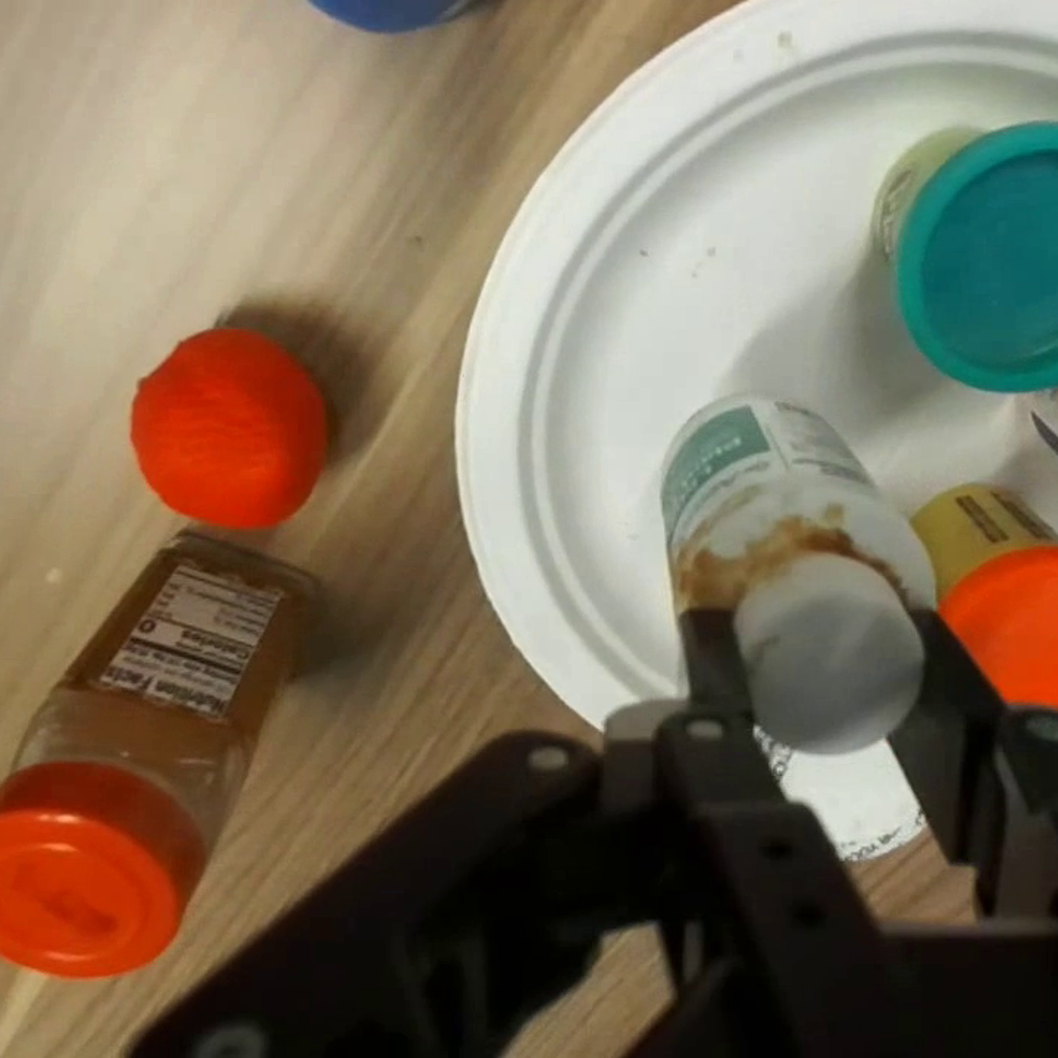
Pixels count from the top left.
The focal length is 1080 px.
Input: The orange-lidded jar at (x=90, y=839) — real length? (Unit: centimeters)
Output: I'd guess 11.2 centimeters.
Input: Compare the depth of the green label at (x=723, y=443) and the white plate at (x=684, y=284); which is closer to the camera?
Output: Closer: the green label
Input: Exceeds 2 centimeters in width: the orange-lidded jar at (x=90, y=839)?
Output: yes
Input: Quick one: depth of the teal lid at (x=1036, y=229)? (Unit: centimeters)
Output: 20.5 centimeters, roughly.
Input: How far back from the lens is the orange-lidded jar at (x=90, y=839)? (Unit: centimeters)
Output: 19.8 centimeters or so.
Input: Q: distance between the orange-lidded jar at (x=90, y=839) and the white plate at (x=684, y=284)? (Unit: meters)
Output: 0.174 meters or so.
